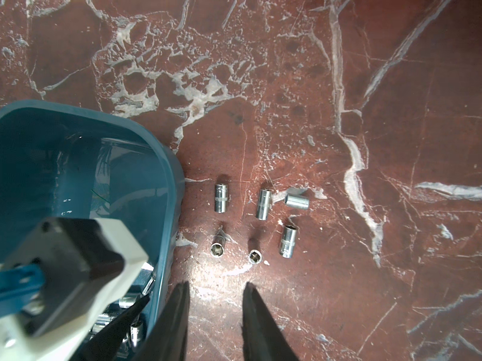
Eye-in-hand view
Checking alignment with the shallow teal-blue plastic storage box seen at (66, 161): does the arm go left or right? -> left
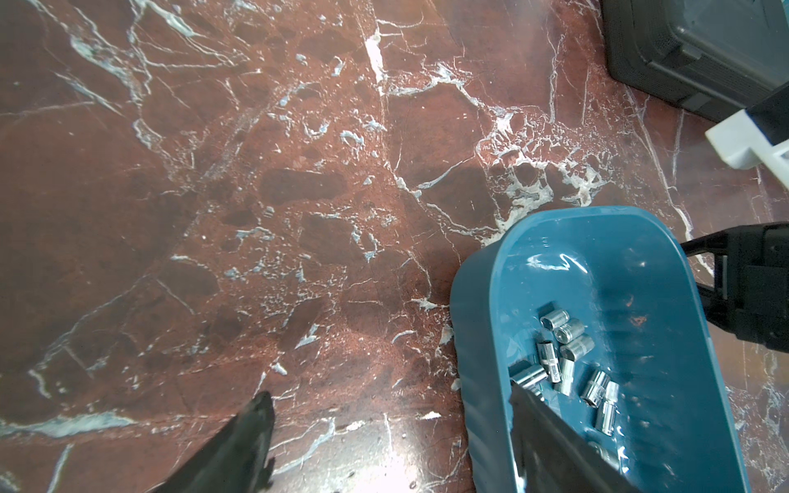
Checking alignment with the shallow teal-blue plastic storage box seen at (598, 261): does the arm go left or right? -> right
